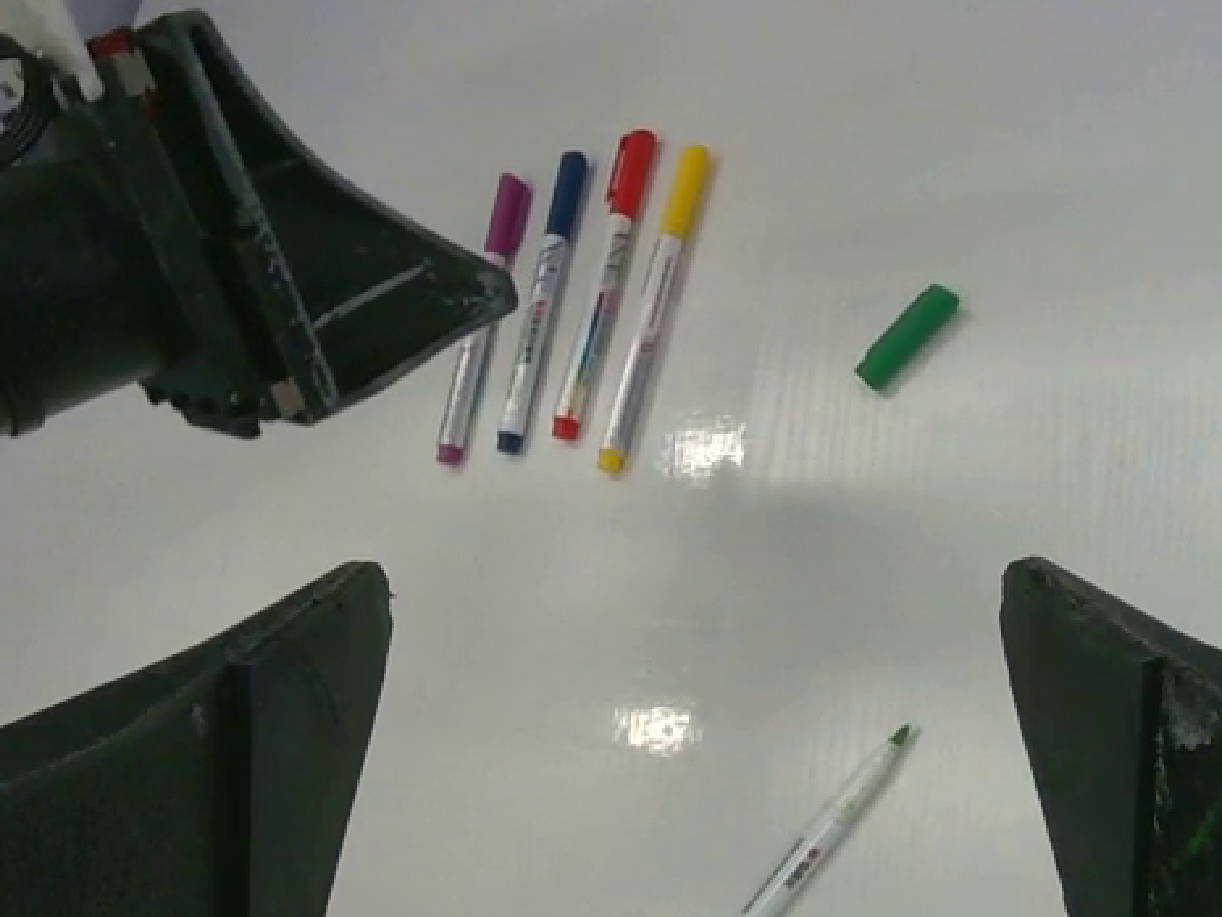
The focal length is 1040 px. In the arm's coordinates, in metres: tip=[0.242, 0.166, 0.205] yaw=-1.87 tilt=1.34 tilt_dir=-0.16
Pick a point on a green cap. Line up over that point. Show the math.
Green cap: at (936, 303)
Where the gripper would land: (1032, 748)
Error right in the picture ≈ -0.010 m
Error up in the picture ≈ 0.148 m
Picture right, in the arm's axes = (cos(yaw), sin(yaw)) = (cos(-1.87), sin(-1.87)) = (-0.295, -0.956)
Picture up, in the arm's axes = (-sin(yaw), cos(yaw)) = (0.956, -0.295)
Move = error right × picture right + error up × picture up = -0.010 × (-0.295, -0.956) + 0.148 × (0.956, -0.295) = (0.144, -0.034) m
Target = tip + move = (0.242, 0.166) + (0.144, -0.034) = (0.386, 0.132) m
Distance to move = √(0.144² + (-0.034)²) = 0.148 m
Lined up before moving (within 0.02 m)? 0.148 ≥ 0.02, so no
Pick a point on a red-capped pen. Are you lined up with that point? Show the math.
Red-capped pen: at (634, 164)
Where the gripper would land: (1032, 748)
Error right in the picture ≈ -0.132 m
Error up in the picture ≈ 0.253 m
Picture right, in the arm's axes = (cos(yaw), sin(yaw)) = (cos(-1.87), sin(-1.87)) = (-0.295, -0.956)
Picture up, in the arm's axes = (-sin(yaw), cos(yaw)) = (0.956, -0.295)
Move = error right × picture right + error up × picture up = -0.132 × (-0.295, -0.956) + 0.253 × (0.956, -0.295) = (0.281, 0.052) m
Target = tip + move = (0.242, 0.166) + (0.281, 0.052) = (0.523, 0.218) m
Distance to move = √(0.281² + 0.052²) = 0.286 m
Lined up (within 0.02 m)? 0.286 ≥ 0.02, so no
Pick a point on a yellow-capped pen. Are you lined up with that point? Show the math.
Yellow-capped pen: at (692, 164)
Where the gripper would land: (1032, 748)
Error right in the picture ≈ -0.104 m
Error up in the picture ≈ 0.243 m
Picture right, in the arm's axes = (cos(yaw), sin(yaw)) = (cos(-1.87), sin(-1.87)) = (-0.295, -0.956)
Picture up, in the arm's axes = (-sin(yaw), cos(yaw)) = (0.956, -0.295)
Move = error right × picture right + error up × picture up = -0.104 × (-0.295, -0.956) + 0.243 × (0.956, -0.295) = (0.263, 0.028) m
Target = tip + move = (0.242, 0.166) + (0.263, 0.028) = (0.505, 0.194) m
Distance to move = √(0.263² + 0.028²) = 0.264 m
Lined up (within 0.02 m)? 0.264 ≥ 0.02, so no
